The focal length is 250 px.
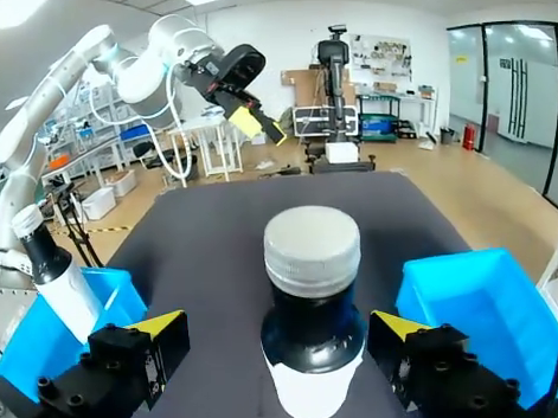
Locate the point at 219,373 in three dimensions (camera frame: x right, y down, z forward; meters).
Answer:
(-0.066, 0.175, 0.221)

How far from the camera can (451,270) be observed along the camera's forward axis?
0.24m

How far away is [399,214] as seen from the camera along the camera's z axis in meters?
0.46

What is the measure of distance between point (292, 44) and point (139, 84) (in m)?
4.13

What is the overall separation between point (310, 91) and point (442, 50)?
2.86 m

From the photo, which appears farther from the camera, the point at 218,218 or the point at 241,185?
the point at 241,185

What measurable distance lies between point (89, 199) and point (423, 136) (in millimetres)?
5100

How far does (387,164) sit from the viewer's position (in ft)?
9.01

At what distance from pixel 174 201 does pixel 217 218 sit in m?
0.17

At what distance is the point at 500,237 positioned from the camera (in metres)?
1.38

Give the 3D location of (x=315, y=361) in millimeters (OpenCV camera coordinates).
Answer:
(18, 77, 108)

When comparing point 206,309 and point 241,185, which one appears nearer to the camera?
point 206,309

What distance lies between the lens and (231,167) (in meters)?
2.95

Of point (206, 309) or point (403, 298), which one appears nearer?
point (403, 298)

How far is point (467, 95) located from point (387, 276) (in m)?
4.87

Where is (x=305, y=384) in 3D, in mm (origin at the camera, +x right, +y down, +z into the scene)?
(14, 99, 116)

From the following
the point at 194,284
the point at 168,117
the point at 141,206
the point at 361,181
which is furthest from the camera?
the point at 141,206

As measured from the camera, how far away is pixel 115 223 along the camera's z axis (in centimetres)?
216.1

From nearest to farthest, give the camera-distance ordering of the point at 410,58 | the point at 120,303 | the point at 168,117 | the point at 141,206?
the point at 120,303, the point at 168,117, the point at 141,206, the point at 410,58

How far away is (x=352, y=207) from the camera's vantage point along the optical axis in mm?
499

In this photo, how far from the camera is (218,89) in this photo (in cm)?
32.6

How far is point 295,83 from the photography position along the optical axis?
3643 mm

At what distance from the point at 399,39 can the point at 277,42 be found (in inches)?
85.80
